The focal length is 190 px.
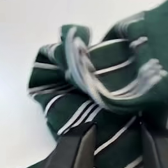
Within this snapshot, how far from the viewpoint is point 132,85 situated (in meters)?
0.09

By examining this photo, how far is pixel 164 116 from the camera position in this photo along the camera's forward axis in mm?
83

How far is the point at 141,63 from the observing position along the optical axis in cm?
9.3

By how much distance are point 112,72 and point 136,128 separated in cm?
3.4

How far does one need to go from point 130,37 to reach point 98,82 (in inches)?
1.28

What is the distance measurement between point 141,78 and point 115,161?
0.04m

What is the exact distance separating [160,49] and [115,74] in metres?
0.03

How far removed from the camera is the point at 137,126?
89 mm

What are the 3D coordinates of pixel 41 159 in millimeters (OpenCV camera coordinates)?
(-25, 44, 114)

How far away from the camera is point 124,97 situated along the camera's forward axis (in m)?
0.09

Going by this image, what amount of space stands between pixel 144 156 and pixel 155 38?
5.8cm

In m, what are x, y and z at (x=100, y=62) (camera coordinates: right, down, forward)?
(0.009, -0.012, 0.113)

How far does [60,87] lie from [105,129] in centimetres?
4.4

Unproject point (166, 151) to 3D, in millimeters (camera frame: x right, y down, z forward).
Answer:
(28, 23, 61)

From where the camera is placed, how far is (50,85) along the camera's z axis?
0.425 feet

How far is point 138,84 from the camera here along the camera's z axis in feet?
0.29

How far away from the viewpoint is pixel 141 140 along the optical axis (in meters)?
0.08

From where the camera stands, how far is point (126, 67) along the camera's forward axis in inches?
4.13
